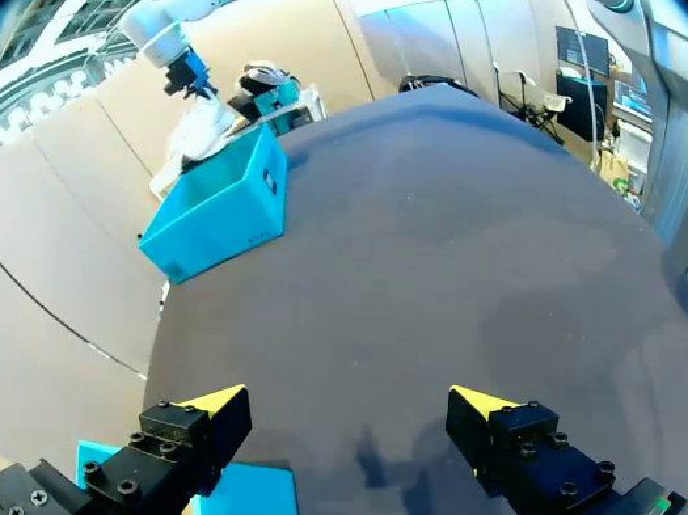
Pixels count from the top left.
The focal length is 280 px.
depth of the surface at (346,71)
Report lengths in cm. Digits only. 195.2
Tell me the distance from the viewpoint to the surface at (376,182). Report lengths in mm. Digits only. 539
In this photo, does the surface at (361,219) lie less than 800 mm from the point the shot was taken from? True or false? true
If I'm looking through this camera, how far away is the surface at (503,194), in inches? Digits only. 15.9
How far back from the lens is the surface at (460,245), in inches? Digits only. 14.5
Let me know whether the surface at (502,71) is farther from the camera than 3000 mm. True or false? false
